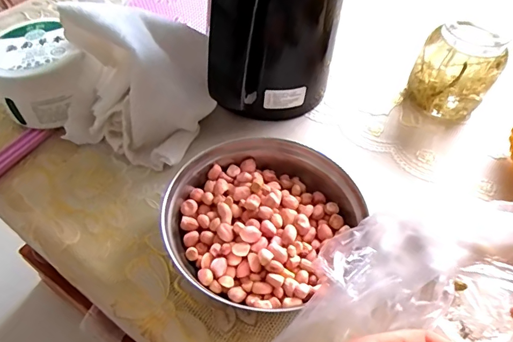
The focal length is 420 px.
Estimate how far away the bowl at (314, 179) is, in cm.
32.0
